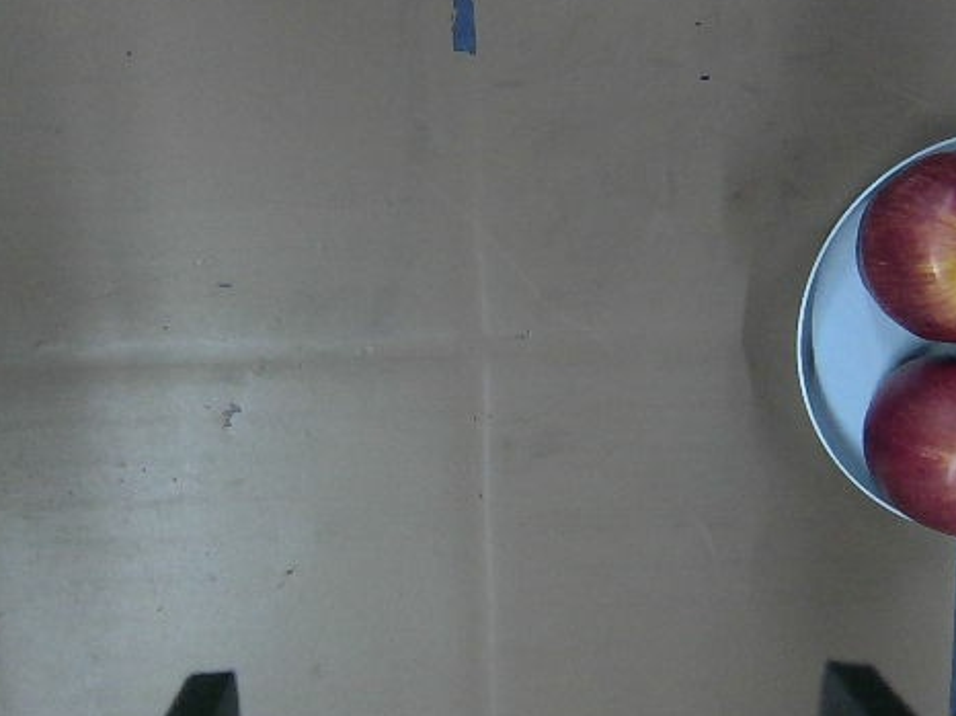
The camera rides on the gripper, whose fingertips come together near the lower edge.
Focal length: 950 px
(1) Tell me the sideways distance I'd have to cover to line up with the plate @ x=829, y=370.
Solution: I'd say 15.9 centimeters right.
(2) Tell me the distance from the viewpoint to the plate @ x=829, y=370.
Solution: I'd say 43.9 centimeters.
